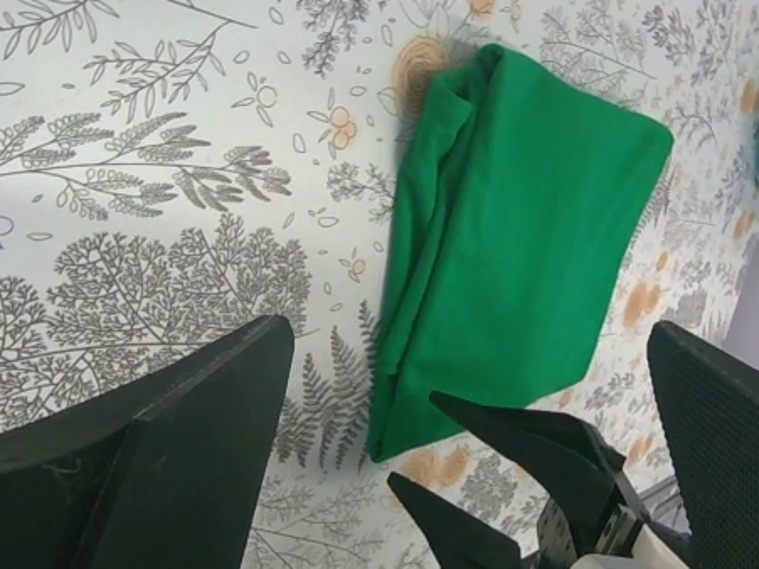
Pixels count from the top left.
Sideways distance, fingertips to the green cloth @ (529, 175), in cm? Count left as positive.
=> -3.3
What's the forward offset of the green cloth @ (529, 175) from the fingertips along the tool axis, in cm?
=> 18.1
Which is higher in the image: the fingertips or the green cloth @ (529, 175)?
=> the green cloth @ (529, 175)
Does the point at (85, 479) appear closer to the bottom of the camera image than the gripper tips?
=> yes
